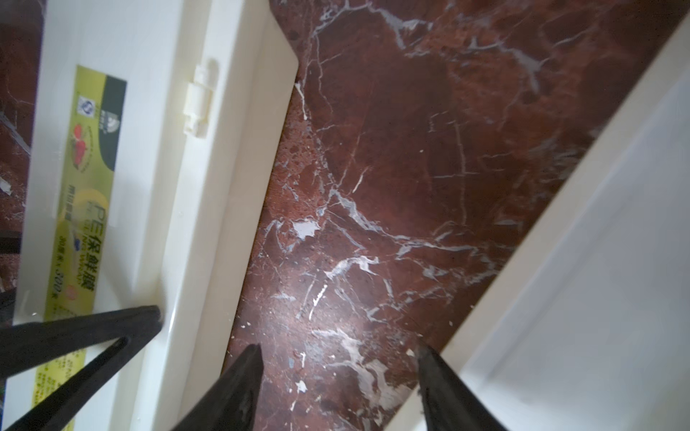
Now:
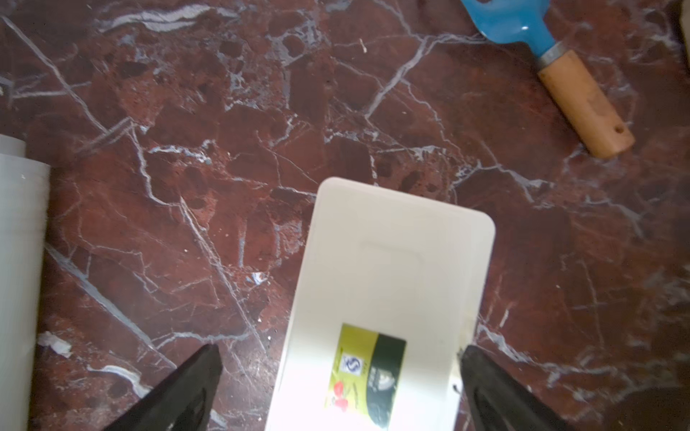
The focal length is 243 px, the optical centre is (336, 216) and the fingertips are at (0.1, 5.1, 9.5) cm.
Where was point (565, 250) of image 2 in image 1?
[435, 109]
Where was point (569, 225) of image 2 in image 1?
[445, 76]
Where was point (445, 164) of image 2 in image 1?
[309, 6]
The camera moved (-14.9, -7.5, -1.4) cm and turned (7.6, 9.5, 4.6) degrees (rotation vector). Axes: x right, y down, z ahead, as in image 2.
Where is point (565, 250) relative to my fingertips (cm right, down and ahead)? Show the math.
Same point in image 1: (435, 109)
Lens distortion: small
Corrected for the turn = (435, 109) rotated by (-7.6, -9.5, -4.6) degrees = (380, 144)
Shift in x = 380 - 565 = -185 px
Pixels from centre = 380 - 336 = 44 px
Depth = (focal length * move right - pixels from centre * move ahead) / shift = (243 * (-14.9) - 44 * (-1.4)) / (-185) = (-3620.7 - (-61.6)) / (-185) = -3559.1 / (-185) = 19.2 cm
Right of the camera ~ 18.1 cm
Down from the camera ~ 2.5 cm
From the fingertips = (right, down, depth) - fingertips = (18.1, 2.5, 19.2) - (0.1, 5.1, 9.5) = (18.0, -2.6, 9.7) cm
Between the fingers? no
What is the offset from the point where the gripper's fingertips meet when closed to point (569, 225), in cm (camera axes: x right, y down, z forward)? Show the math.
Same point in image 1: (445, 76)
Lens distortion: small
Corrected for the turn = (445, 76) rotated by (-7.6, -9.5, -4.6) degrees = (386, 116)
Shift in x = 386 - 569 = -183 px
Pixels from centre = 386 - 336 = 50 px
Depth = (focal length * move right - pixels from centre * move ahead) / shift = (243 * (-14.9) - 50 * (-1.4)) / (-183) = (-3620.7 - (-70)) / (-183) = -3550.7 / (-183) = 19.4 cm
Right of the camera = (x - centre x) * depth / focal length = (569 - 336) * 19.4 / 243 = 18.6 cm
Down from the camera = (y - centre y) * depth / focal length = (225 - 216) * 19.4 / 243 = 0.7 cm
From the fingertips = (right, down, depth) - fingertips = (18.6, 0.7, 19.4) - (0.1, 5.1, 9.5) = (18.5, -4.4, 9.9) cm
Between the fingers? no
